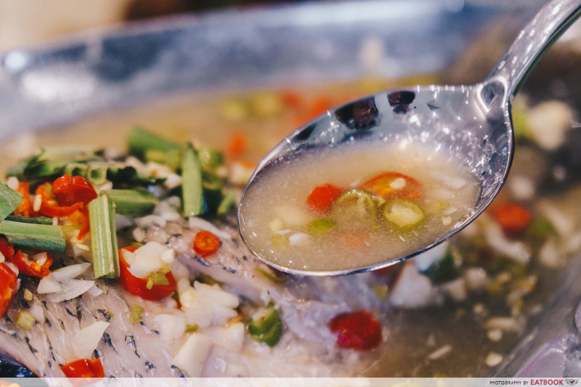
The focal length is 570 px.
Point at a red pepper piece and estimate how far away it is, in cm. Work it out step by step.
Position in the image: (391, 192)
Edges: (362, 184), (420, 189)
Span in pixels = sqrt((420 - 362)^2 + (189 - 184)^2) = 58 px
Actual span ≈ 1.5 cm
Distance from the camera = focal length * actual span / span in pixels = 570 * 1.5 / 58 = 14.7 cm
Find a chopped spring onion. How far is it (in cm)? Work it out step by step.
Position in the image: (103, 238)
Edges: (100, 196), (107, 277)
Span in pixels = sqrt((107 - 100)^2 + (277 - 196)^2) = 81 px
Actual span ≈ 1.9 cm
Distance from the camera = focal length * actual span / span in pixels = 570 * 1.9 / 81 = 13.4 cm
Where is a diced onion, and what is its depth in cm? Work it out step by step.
Position in the image: (70, 290)
Edges: (46, 300), (93, 280)
Span in pixels = sqrt((93 - 46)^2 + (300 - 280)^2) = 51 px
Actual span ≈ 1.2 cm
Distance from the camera = focal length * actual span / span in pixels = 570 * 1.2 / 51 = 13.4 cm
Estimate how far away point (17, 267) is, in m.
0.130
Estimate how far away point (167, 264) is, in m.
0.136
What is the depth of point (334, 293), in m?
0.152
